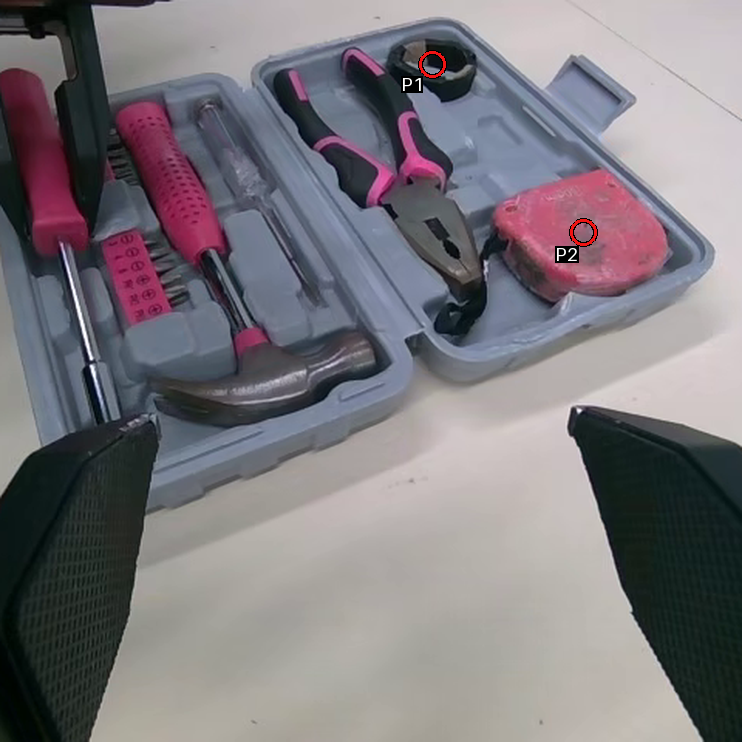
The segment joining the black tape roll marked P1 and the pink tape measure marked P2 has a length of 150 mm.
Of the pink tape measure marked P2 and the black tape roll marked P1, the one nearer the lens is the pink tape measure.
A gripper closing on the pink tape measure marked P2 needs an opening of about 61 mm.
